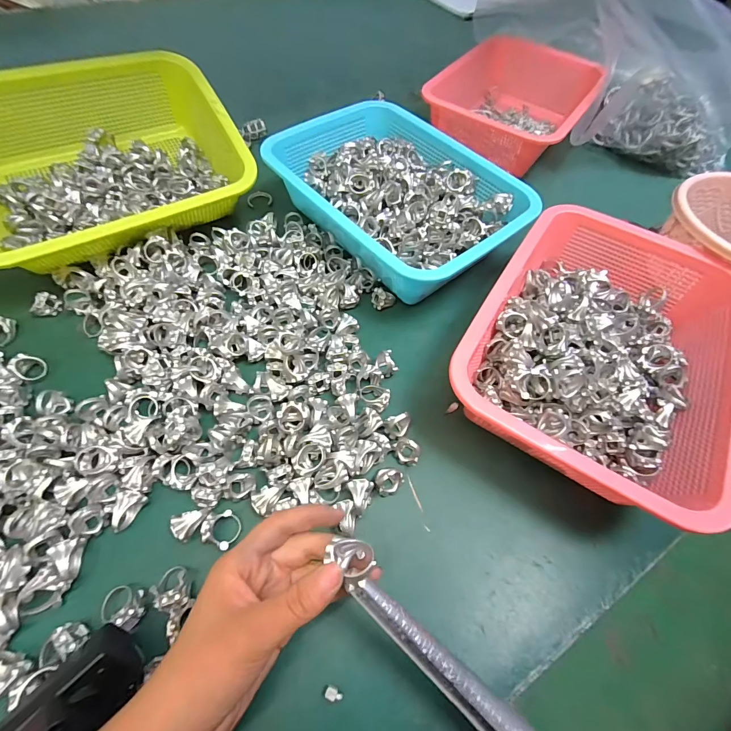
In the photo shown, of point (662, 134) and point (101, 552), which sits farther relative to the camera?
point (662, 134)

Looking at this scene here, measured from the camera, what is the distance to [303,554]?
204mm

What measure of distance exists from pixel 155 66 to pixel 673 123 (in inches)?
26.06

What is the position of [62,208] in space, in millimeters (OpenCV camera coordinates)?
(-307, -160, 366)

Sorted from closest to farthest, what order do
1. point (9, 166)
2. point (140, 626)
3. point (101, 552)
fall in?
point (140, 626) < point (101, 552) < point (9, 166)

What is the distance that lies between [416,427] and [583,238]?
10.54 inches

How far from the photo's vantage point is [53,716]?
0.162 meters

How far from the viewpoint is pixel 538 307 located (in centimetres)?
29.4

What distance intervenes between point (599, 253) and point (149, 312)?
17.81 inches

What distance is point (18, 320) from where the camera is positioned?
34.4 centimetres

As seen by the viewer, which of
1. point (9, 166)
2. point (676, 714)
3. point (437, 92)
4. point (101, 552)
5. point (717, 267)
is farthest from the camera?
point (676, 714)

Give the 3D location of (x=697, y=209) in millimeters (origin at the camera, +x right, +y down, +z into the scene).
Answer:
(375, -177, 408)

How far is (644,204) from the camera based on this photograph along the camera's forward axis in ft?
1.610

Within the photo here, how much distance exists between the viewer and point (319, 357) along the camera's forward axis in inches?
13.13

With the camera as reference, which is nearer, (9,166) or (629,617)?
(9,166)

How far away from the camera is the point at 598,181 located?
1.687 ft

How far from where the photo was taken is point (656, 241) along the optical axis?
348mm

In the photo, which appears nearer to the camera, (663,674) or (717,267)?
(717,267)

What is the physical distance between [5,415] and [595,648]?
118.0 cm

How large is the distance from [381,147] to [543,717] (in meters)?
1.191

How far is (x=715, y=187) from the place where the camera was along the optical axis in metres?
0.387

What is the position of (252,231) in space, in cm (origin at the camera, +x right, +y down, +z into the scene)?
(-12.4, -14.7, 39.8)

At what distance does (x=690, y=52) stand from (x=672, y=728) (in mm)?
1295
